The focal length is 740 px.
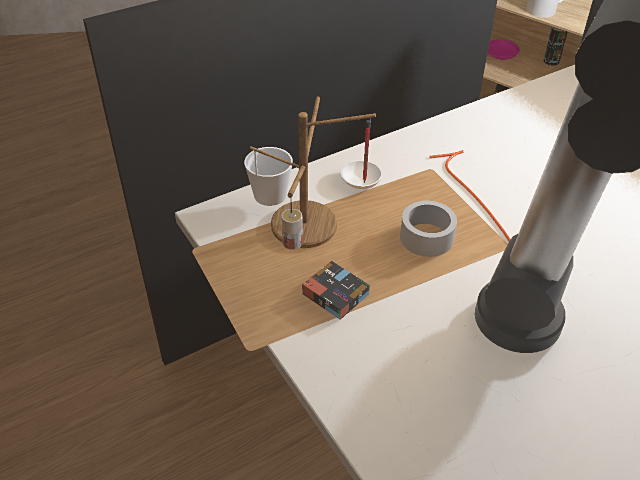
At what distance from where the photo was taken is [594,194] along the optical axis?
3.180 feet

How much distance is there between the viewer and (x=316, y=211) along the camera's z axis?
1386 millimetres

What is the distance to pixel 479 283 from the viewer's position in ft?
4.191

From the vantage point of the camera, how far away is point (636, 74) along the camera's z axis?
0.811 metres

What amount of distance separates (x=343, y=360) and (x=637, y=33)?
62.9 cm

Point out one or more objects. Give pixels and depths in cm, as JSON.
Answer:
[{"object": "box", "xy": [335, 289], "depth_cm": 123.0}, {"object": "battery", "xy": [292, 229], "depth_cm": 117.7}]

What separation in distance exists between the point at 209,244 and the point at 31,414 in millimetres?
1068

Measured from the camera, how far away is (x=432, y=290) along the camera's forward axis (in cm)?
126.5

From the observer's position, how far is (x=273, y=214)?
4.538ft

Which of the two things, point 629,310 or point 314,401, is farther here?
point 629,310

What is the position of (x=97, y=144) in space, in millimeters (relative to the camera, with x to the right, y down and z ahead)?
(-895, -384, 2974)

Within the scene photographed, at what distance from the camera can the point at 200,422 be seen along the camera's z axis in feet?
6.758

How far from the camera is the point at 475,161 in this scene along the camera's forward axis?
1522 millimetres

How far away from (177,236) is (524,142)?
0.890 m

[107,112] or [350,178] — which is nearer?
[350,178]

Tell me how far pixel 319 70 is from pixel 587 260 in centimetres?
82.5

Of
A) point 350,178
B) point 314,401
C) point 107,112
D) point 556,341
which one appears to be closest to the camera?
point 314,401

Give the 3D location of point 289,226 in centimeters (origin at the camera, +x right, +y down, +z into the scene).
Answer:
(-4.8, -2.1, 117.3)
